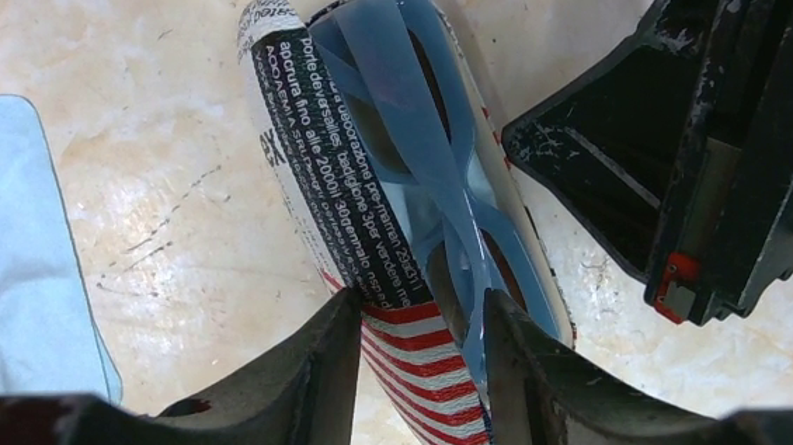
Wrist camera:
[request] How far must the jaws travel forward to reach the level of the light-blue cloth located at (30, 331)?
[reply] 2.4 cm.
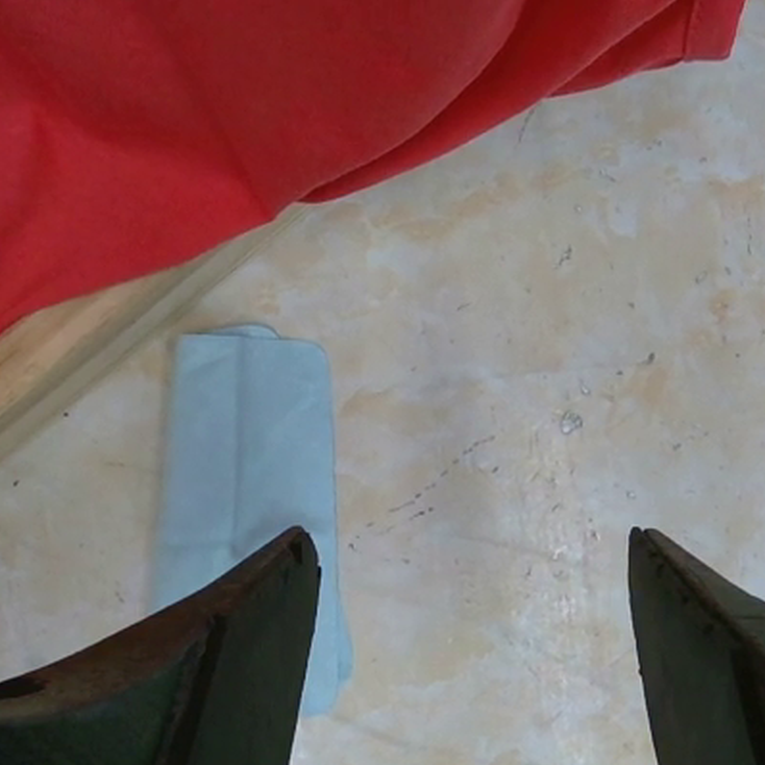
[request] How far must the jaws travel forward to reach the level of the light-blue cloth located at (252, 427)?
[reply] 9.4 cm.
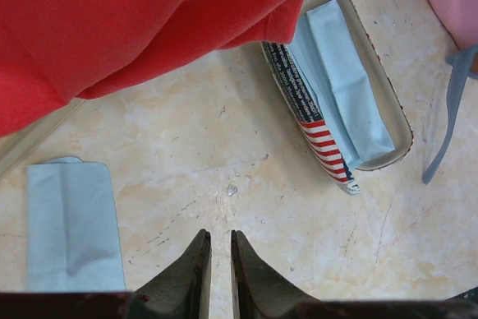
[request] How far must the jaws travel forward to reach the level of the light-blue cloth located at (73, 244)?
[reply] 3.4 cm.
